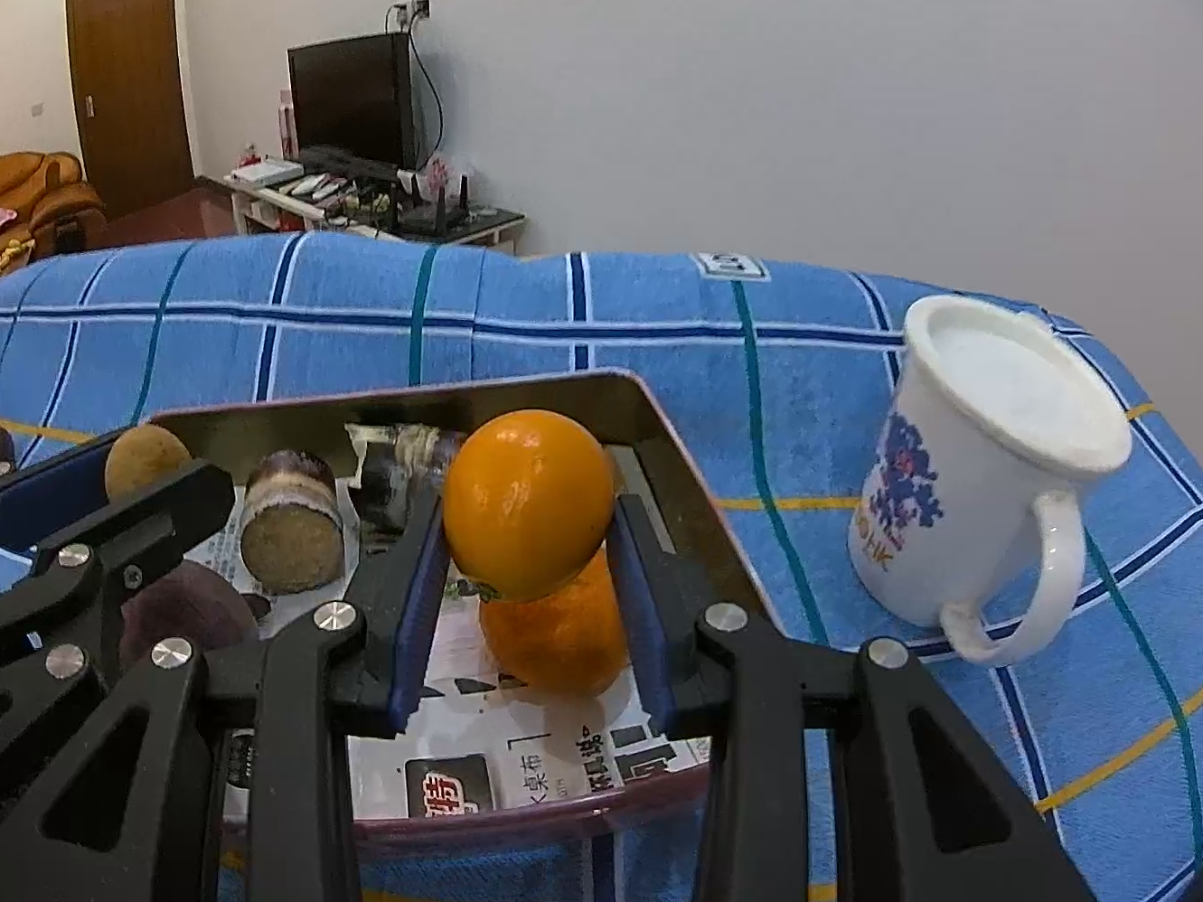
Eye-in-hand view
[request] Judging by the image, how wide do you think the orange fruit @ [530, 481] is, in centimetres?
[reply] Roughly 3 centimetres.
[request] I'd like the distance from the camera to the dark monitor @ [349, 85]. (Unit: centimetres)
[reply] Somewhere near 165 centimetres.
